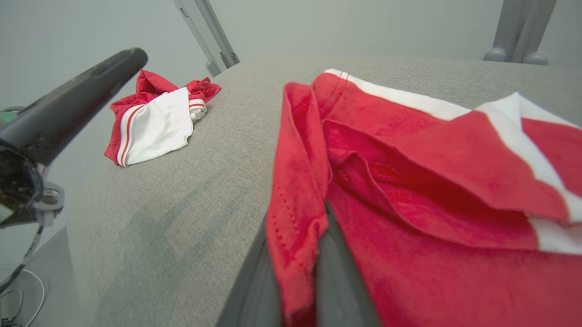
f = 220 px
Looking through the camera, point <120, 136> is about 0.340 metres away.
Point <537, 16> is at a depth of 0.373 metres.
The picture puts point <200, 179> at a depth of 0.253 metres.
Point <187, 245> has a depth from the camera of 0.202 metres.
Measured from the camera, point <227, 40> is 1.027 metres away.
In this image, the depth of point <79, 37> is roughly 0.690 metres.
